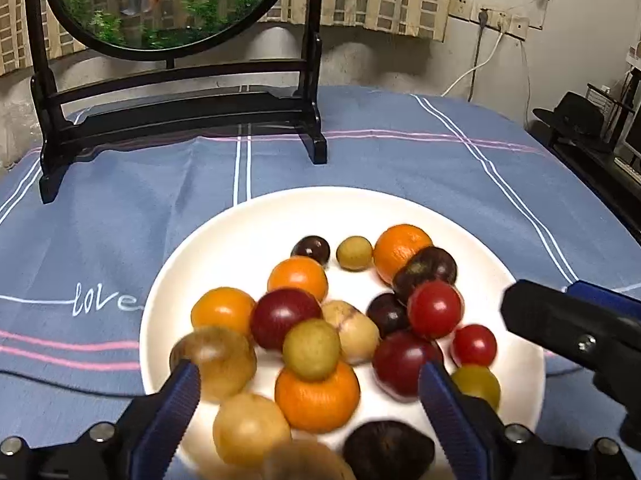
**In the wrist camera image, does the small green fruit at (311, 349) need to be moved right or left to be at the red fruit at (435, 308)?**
Right

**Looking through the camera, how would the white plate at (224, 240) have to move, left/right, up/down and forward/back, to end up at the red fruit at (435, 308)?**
12.4cm right, 4.1cm down, 8.7cm back

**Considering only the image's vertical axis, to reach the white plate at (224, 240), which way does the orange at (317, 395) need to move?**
Up

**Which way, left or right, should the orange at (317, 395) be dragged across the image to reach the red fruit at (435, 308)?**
Right

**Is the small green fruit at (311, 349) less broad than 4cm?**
Yes

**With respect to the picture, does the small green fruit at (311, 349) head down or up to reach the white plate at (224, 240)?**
Up

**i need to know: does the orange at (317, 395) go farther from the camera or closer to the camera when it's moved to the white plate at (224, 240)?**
Farther

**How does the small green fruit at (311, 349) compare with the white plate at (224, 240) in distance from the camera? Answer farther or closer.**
Closer

